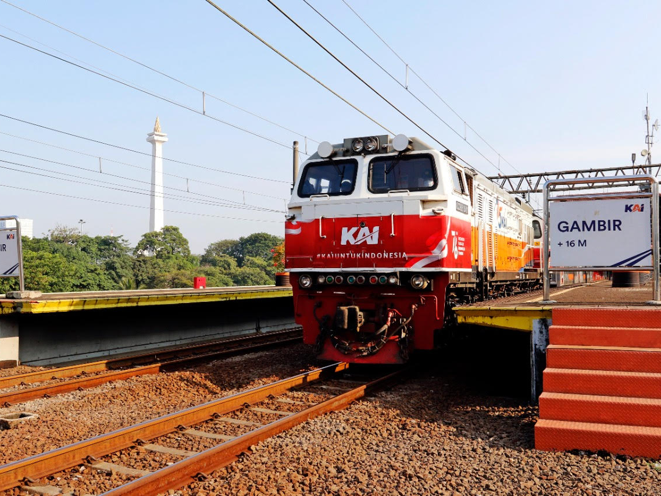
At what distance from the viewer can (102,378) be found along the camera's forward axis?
8690 mm

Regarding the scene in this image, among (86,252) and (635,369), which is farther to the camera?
(86,252)

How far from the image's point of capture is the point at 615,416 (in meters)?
5.61

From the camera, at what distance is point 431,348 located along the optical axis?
856 cm

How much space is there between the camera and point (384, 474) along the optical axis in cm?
494

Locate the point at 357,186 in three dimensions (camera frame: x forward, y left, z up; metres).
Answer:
(9.02, -0.41, 0.95)

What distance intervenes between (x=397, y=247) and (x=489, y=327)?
5.54ft

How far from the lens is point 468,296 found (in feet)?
32.7

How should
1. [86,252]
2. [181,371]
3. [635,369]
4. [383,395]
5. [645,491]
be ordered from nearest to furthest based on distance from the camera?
1. [645,491]
2. [635,369]
3. [383,395]
4. [181,371]
5. [86,252]

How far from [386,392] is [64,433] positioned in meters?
4.23

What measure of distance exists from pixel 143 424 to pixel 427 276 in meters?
4.47

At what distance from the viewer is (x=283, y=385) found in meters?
8.14

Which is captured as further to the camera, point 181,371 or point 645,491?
point 181,371

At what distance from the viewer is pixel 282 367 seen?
33.2ft

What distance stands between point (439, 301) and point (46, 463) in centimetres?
555

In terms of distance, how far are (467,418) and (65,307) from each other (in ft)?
24.0

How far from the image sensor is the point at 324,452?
5.46 m

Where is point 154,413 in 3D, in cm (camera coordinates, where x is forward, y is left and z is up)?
(693, 212, -199)

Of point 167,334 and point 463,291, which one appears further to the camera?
point 167,334

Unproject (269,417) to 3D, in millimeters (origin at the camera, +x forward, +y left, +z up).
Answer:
(6740, 712, -1979)

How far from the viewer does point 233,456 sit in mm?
5263

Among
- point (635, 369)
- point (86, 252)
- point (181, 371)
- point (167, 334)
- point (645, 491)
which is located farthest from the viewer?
point (86, 252)

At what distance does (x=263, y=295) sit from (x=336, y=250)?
309 inches
